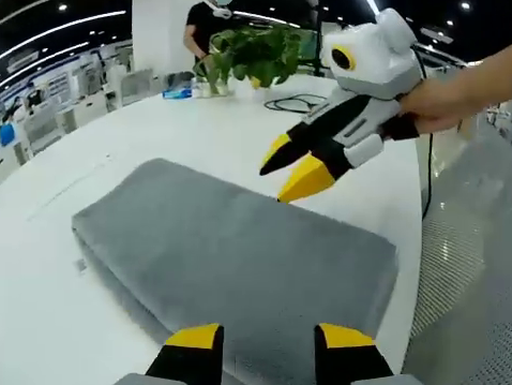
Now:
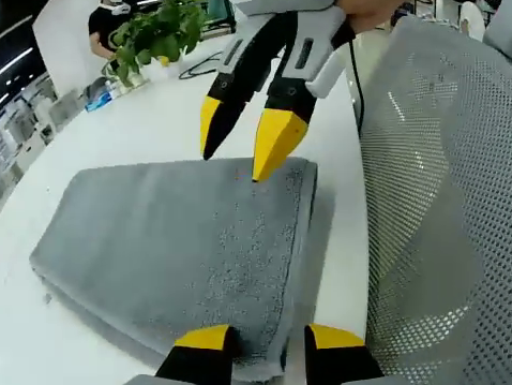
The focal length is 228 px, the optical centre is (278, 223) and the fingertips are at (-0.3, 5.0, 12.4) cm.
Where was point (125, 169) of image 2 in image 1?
[208, 179]
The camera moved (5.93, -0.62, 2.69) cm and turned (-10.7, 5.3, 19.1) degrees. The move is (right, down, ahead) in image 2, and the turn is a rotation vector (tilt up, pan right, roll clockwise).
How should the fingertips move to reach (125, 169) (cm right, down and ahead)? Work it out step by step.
Match in image 1: (208, 179)
Lens distortion: too large to triangulate
Depth by eye ≈ 21.6 cm
Right of the camera ≈ -17.7 cm
Down from the camera ≈ -6.2 cm
Offset = (right, down, depth) - fingertips = (-17.7, -6.2, 21.6) - (-0.3, 5.0, 12.4) = (-17.4, -11.2, 9.2) cm
Would closing now pinch that exact spot? no
